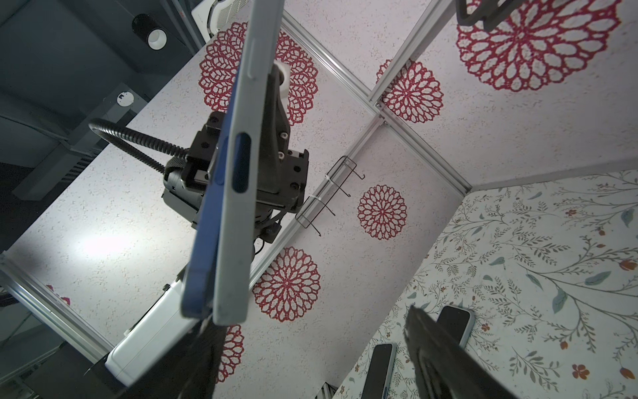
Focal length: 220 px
- What's the depth to the spot at pixel <428, 310>?
(a) 52.9 cm (b) 35.6 cm (c) 23.9 cm (d) 16.1 cm
- a
- What's the depth to the spot at pixel <222, 92>?
(a) 124.0 cm (b) 71.8 cm (c) 41.6 cm
- b
- What's the depth to the spot at pixel <563, 209>?
(a) 20.2 cm (b) 41.7 cm (c) 86.1 cm (d) 177.8 cm
- b
- What's the depth to the spot at pixel <551, 232>?
(a) 84.2 cm (b) 41.0 cm
- b
- What's the depth to the spot at pixel <532, 322>?
(a) 34.4 cm (b) 56.2 cm
- a
